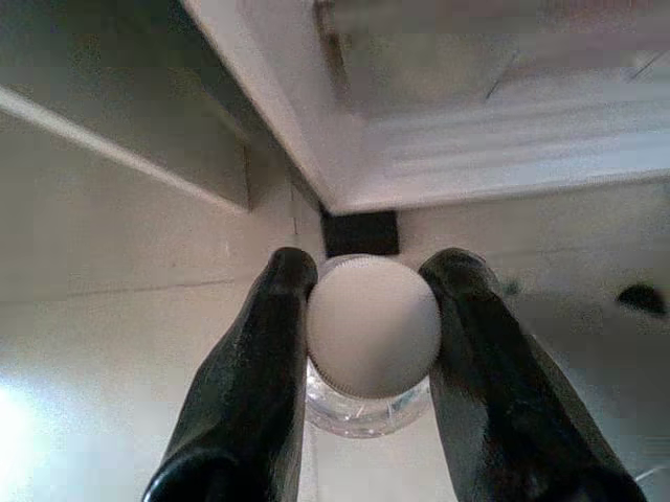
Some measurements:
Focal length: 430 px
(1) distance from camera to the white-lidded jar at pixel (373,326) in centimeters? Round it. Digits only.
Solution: 8
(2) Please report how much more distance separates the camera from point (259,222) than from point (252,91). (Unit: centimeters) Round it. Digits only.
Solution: 43
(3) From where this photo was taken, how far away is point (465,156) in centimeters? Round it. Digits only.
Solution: 57
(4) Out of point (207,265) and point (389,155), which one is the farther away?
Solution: point (207,265)
